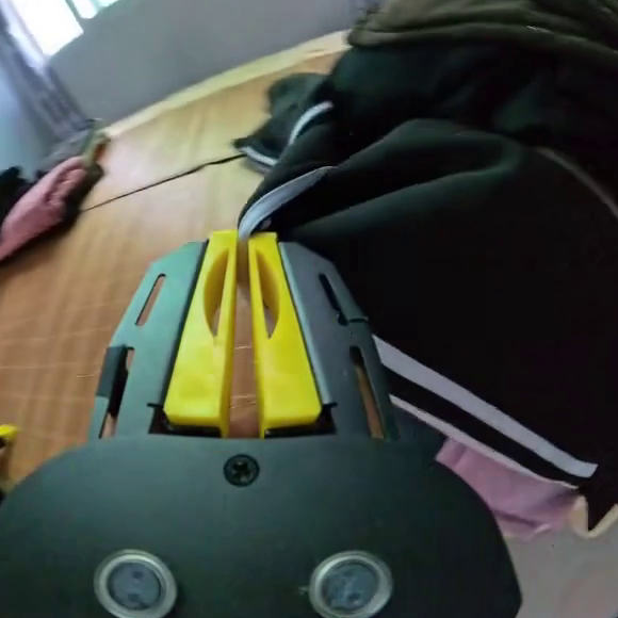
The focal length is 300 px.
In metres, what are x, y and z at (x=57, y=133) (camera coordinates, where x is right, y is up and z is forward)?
(-2.000, 1.342, 1.528)

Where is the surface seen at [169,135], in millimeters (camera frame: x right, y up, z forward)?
(-473, 594, 838)

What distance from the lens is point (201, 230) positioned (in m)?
0.530

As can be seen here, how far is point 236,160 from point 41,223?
0.630 metres

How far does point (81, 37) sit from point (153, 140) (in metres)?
1.619

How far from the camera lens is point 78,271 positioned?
1.838 ft

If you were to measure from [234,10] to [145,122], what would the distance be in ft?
3.729

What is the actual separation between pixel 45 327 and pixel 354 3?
2349mm

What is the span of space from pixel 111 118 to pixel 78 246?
1859mm

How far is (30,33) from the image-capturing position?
0.883 meters

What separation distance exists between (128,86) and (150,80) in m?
0.190

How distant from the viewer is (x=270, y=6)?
1256mm

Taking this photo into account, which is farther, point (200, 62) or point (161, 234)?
point (200, 62)

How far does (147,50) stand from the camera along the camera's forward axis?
4.325 feet

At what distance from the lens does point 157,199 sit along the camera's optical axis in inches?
24.93

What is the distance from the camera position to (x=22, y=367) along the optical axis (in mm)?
443

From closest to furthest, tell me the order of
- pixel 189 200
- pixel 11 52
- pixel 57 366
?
1. pixel 57 366
2. pixel 189 200
3. pixel 11 52

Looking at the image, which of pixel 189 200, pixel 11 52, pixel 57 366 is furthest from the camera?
pixel 11 52

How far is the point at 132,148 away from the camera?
0.879 metres

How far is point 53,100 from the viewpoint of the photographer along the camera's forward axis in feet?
4.318

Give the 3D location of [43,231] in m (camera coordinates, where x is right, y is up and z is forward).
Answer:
(-0.804, 0.201, 0.648)

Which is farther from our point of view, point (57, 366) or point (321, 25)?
point (321, 25)

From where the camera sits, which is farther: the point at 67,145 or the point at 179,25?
the point at 179,25
